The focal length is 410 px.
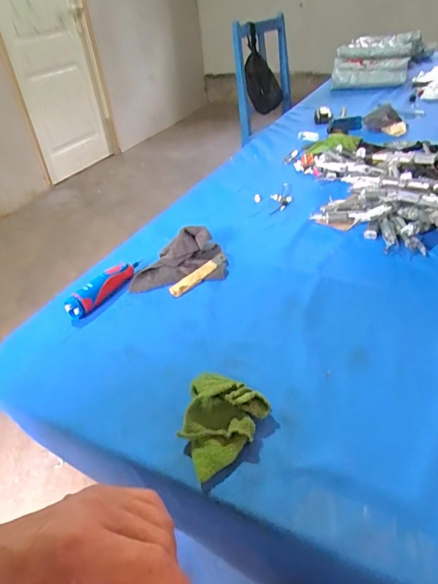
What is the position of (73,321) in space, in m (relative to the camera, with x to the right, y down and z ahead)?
(-0.210, 0.042, 0.595)

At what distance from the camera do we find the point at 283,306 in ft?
1.85

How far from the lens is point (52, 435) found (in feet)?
1.54

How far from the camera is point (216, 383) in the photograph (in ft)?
1.40

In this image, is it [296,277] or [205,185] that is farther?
[205,185]

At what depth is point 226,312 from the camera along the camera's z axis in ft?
1.86

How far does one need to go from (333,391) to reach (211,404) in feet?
0.46

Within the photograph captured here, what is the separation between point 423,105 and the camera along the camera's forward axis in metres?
1.24

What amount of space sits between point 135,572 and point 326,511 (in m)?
0.19

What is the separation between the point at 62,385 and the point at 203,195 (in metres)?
0.52

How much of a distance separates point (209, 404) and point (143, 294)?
0.27m

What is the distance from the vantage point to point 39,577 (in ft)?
0.70

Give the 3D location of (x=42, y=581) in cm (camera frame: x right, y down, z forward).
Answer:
(-9.2, 15.1, 21.4)

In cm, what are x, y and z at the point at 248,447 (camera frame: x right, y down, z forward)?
(2.9, 15.3, 40.3)

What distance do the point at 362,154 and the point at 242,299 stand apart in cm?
44.6

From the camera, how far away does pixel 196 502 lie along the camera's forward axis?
38.6cm

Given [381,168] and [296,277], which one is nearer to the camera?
[296,277]

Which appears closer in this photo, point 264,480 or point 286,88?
point 264,480

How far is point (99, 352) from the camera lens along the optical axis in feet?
1.79

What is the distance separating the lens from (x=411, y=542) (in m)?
0.32

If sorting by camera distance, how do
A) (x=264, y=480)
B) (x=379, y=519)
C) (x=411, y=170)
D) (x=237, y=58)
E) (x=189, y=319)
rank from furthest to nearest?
(x=237, y=58)
(x=411, y=170)
(x=189, y=319)
(x=264, y=480)
(x=379, y=519)

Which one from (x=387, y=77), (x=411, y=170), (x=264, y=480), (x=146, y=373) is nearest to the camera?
(x=264, y=480)

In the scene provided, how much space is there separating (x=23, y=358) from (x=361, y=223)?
0.57 m
